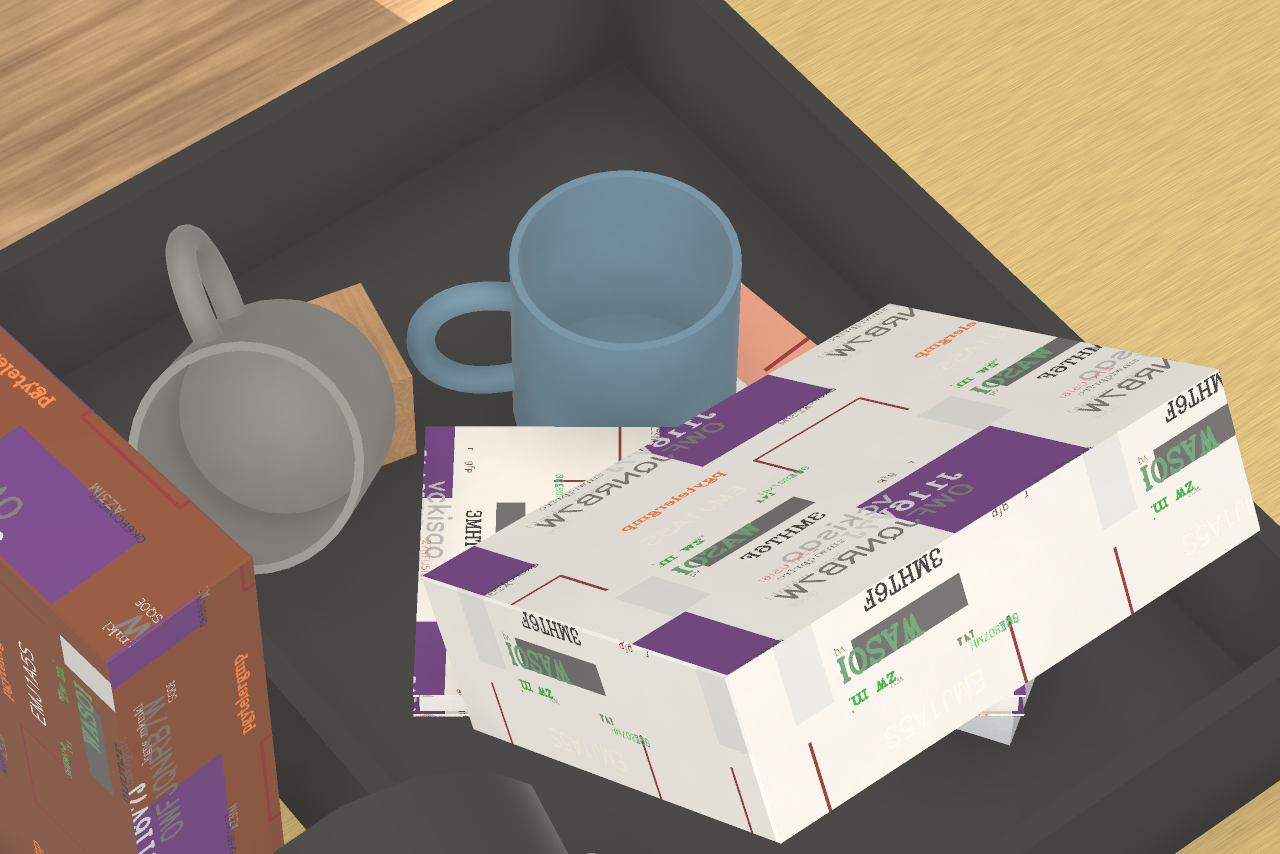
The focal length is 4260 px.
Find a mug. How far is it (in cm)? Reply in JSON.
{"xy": [606, 289], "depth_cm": 153.7}
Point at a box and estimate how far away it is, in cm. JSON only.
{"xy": [843, 562], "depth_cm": 126.4}
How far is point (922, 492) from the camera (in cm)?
129.3
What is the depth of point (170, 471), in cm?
143.4
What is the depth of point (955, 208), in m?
1.590
